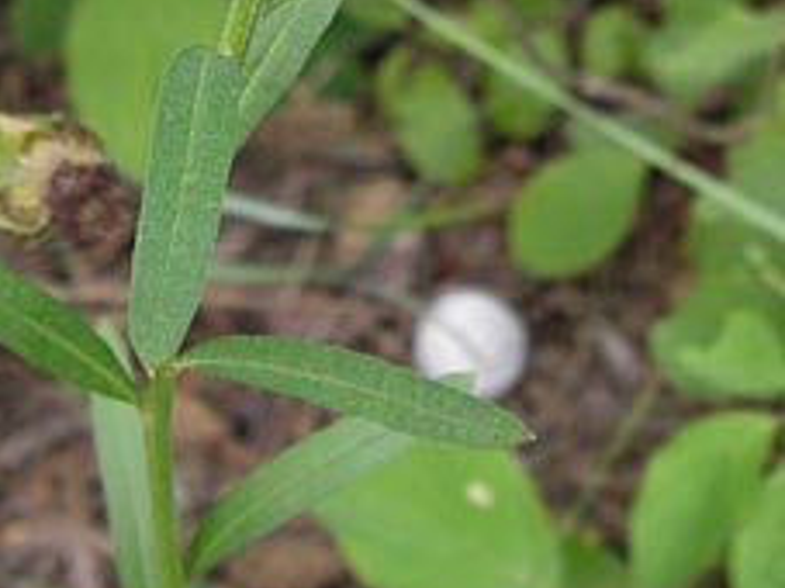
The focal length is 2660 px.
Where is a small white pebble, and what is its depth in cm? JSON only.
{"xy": [472, 340], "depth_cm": 56.3}
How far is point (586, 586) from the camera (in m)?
0.489
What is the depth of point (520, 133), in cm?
61.0
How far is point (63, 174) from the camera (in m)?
0.391
